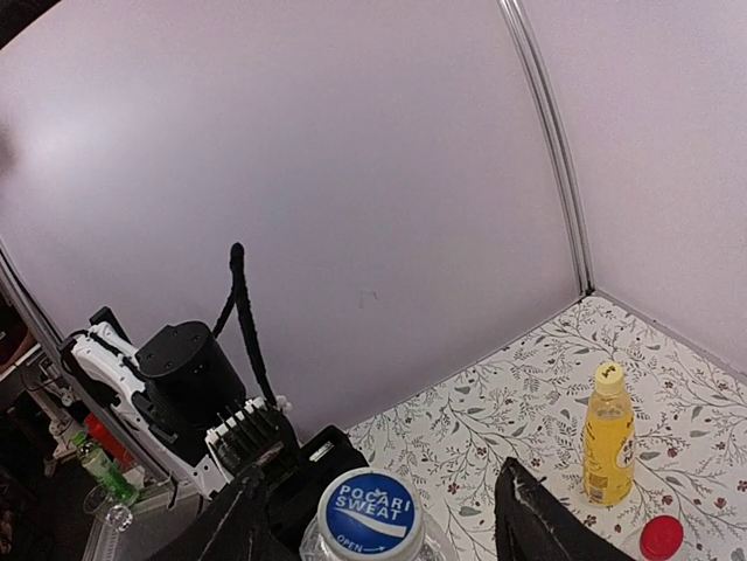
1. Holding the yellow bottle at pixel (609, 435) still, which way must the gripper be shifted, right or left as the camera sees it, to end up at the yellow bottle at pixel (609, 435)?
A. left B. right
B
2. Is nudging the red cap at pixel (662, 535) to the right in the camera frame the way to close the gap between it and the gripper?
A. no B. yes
A
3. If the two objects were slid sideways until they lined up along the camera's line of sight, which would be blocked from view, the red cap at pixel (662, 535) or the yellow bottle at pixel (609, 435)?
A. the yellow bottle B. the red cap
A
